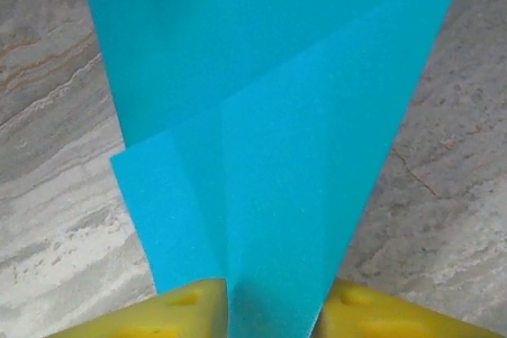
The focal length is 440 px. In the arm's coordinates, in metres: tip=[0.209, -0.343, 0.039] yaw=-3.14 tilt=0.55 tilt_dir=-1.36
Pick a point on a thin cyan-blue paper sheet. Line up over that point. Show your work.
Thin cyan-blue paper sheet: at (269, 1)
Spot straight below the gripper: (269, 297)
Gap right in the image: about -0.001 m
Gap up in the image: about 0.071 m
Image right, in the arm's axes = (cos(yaw), sin(yaw)) = (cos(-3.14), sin(-3.14)) = (-1.000, -0.002)
Image up, in the arm's axes = (-sin(yaw), cos(yaw)) = (0.002, -1.000)
Move = gap right * image right + gap up * image up = -0.001 * (-1.000, -0.002) + 0.071 * (0.002, -1.000) = (0.001, -0.071) m
Goal = tip + move = (0.209, -0.343) + (0.001, -0.071) = (0.210, -0.414) m
Length of the move = sqrt(0.001^2 + (-0.071)^2) = 0.071 m
Lined up already (within 0.02 m)? 0.071 >= 0.02, so no
